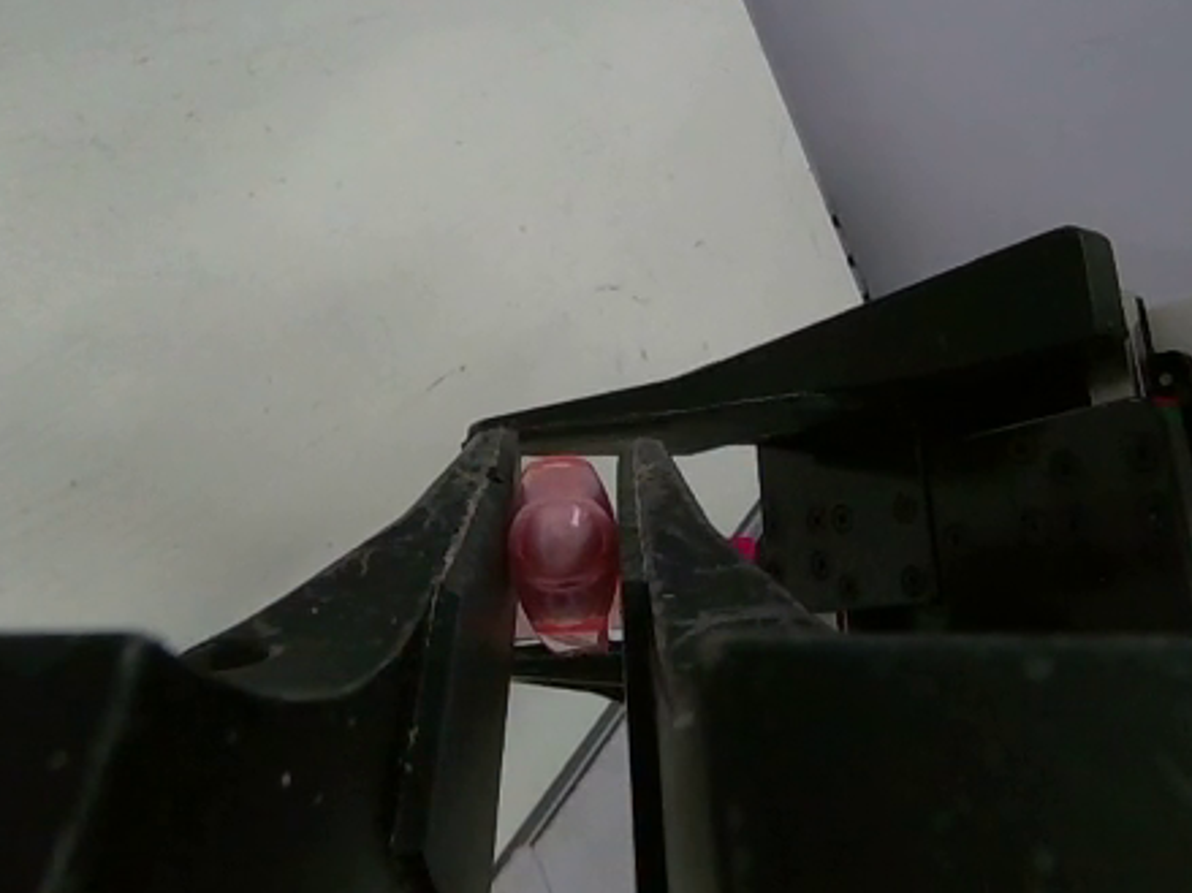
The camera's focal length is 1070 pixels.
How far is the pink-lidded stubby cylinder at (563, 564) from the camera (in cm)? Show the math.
Physical size ≈ 2.4 cm
Edge pixels: (563, 460), (563, 650)
Apparent size = 650 − 460 = 190 px
Depth = focal length × physical size / apparent size = 1070 × 2.4 / 190 = 13.5 cm
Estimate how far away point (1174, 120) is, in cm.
60.5
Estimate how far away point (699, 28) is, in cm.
59.7
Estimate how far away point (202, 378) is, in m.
0.33
